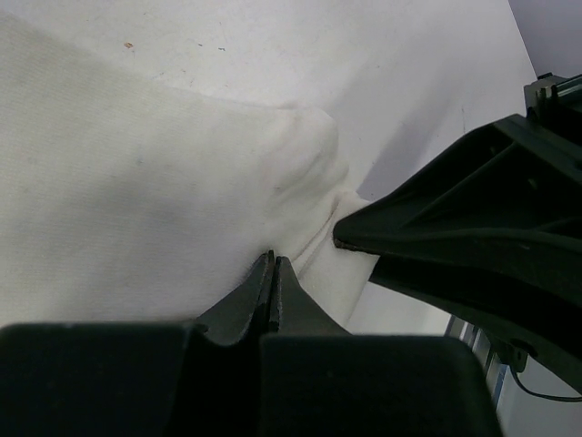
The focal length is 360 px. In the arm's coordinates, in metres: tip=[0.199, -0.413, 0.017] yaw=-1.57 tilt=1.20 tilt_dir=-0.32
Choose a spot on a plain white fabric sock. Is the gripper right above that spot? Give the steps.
Plain white fabric sock: at (146, 191)
Spot straight below the gripper: (267, 263)
Gap right in the picture ≈ -0.053 m
Gap up in the picture ≈ 0.023 m
Picture right, in the arm's axes = (cos(yaw), sin(yaw)) = (cos(-1.57), sin(-1.57)) = (0.001, -1.000)
Picture up, in the arm's axes = (-sin(yaw), cos(yaw)) = (1.000, 0.001)
Move = gap right × picture right + gap up × picture up = -0.053 × (0.001, -1.000) + 0.023 × (1.000, 0.001) = (0.023, 0.053) m
Goal = tip + move = (0.199, -0.413) + (0.023, 0.053) = (0.222, -0.360) m
Length of the move = √(0.023² + 0.053²) = 0.058 m
Lined up (within 0.02 m)? 0.058 ≥ 0.02, so no
